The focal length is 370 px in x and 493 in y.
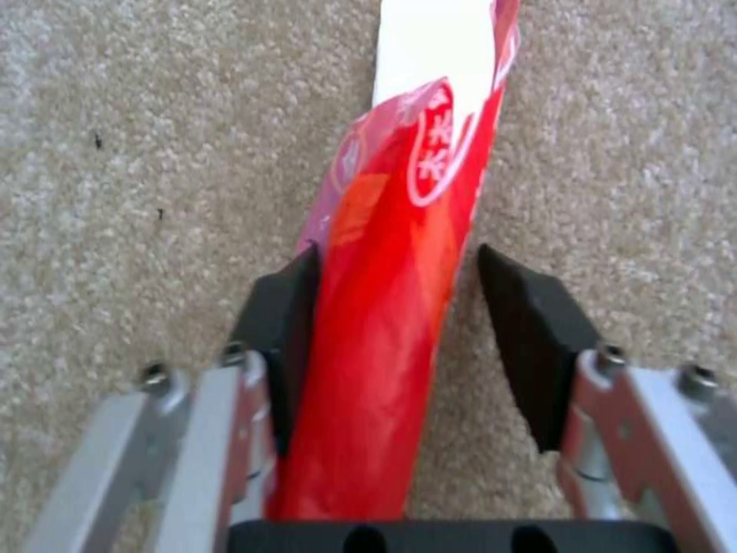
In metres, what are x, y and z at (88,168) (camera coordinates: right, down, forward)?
(-0.107, -0.030, 0.142)

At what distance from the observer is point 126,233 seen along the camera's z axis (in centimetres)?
13.5

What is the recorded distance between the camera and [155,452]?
0.073 metres

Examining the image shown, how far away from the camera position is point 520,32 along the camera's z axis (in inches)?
5.85

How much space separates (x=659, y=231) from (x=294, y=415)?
0.428 ft

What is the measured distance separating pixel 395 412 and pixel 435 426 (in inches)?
1.22

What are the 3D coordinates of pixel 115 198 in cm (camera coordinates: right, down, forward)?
(-9.4, -2.1, 13.8)

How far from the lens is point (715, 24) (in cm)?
14.7

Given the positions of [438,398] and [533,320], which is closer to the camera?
[533,320]

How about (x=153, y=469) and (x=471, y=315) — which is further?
(x=471, y=315)

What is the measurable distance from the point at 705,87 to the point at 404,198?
131mm

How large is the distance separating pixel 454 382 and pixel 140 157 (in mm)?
132

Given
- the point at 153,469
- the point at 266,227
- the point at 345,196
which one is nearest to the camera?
the point at 153,469

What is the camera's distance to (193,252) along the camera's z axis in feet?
0.436

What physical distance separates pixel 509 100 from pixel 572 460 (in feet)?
0.336

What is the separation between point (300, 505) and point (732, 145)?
0.568 feet

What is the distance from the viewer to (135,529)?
115 millimetres

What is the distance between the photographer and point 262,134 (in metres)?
0.144

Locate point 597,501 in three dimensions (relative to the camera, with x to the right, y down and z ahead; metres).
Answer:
(0.050, 0.037, 0.081)

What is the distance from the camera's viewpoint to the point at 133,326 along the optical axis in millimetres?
127

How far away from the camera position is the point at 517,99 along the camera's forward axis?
141 millimetres

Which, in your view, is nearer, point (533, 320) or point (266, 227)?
point (533, 320)

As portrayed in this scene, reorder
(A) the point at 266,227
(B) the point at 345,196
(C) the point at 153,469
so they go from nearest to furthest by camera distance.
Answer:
(C) the point at 153,469
(B) the point at 345,196
(A) the point at 266,227
